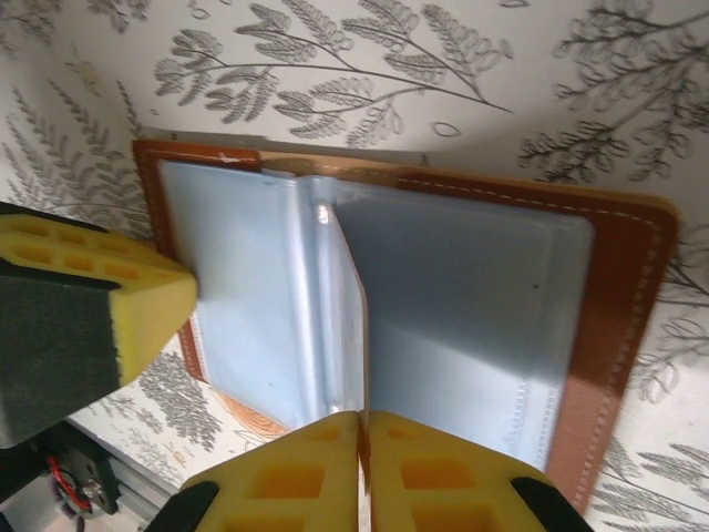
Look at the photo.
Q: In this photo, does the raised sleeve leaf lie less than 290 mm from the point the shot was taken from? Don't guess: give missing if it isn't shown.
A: yes
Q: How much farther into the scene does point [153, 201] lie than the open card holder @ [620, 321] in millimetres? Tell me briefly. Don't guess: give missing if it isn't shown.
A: That's about 64 mm.
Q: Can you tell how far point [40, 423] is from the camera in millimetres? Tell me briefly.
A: Looks like 126 mm.
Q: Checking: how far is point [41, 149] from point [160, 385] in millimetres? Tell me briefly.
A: I'd say 126 mm.
